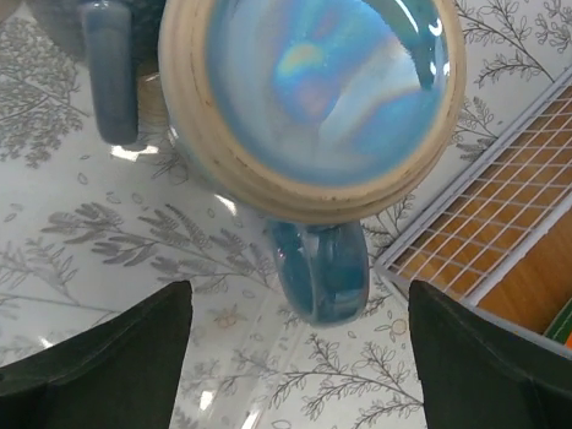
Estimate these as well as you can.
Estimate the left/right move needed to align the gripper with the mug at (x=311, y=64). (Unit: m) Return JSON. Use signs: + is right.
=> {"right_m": 0.003}
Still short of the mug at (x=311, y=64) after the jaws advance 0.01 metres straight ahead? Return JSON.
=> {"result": true}
